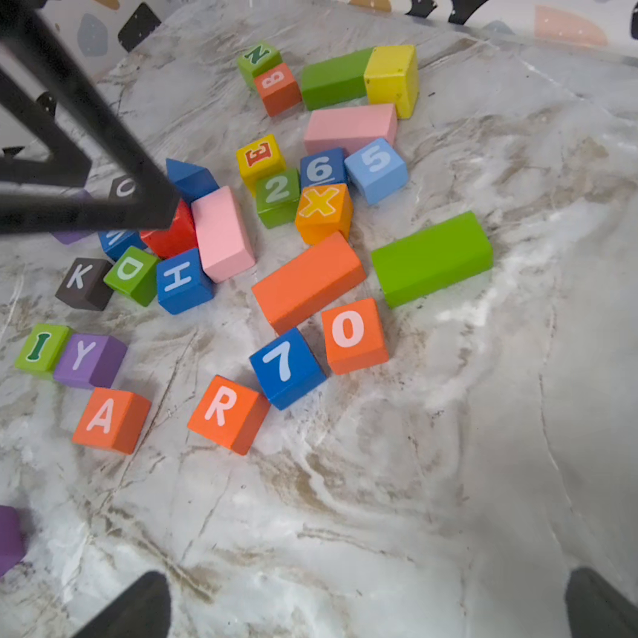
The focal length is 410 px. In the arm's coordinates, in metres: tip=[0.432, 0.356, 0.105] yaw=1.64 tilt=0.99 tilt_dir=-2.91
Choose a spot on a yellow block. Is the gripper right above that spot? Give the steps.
Yellow block: pixel (392, 69)
Going straight down, the gripper lands at: (419, 598)
Gap right in the image ≈ 0.003 m
Gap up in the image ≈ 0.276 m
Image right, in the arm's axes = (cos(yaw), sin(yaw)) = (cos(1.64), sin(1.64)) = (-0.069, 0.998)
Image up, in the arm's axes = (-sin(yaw), cos(yaw)) = (-0.998, -0.069)
Move = gap right × image right + gap up × image up = 0.003 × (-0.069, 0.998) + 0.276 × (-0.998, -0.069) = (-0.276, -0.016) m
Goal = tip + move = (0.432, 0.356) + (-0.276, -0.016) = (0.156, 0.340) m
Length of the move = √((-0.276)² + (-0.016)²) = 0.276 m
Lined up (within 0.02 m)? 0.276 ≥ 0.02, so no
